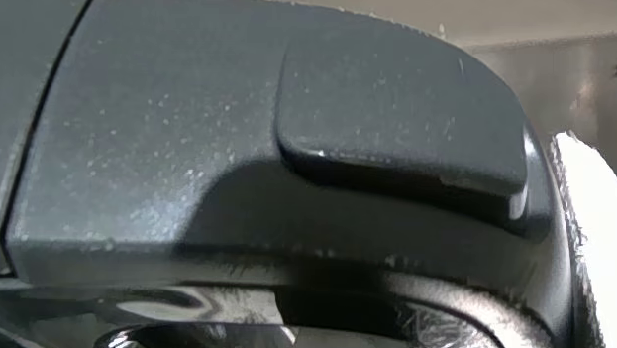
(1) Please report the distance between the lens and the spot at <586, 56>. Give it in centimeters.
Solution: about 37.1 cm
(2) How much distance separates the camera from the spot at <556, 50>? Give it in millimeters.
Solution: about 368 mm
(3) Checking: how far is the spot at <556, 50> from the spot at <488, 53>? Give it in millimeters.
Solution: about 41 mm
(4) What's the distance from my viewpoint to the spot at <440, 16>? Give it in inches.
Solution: about 15.0 in
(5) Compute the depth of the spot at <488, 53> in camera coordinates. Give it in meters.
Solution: about 0.374 m
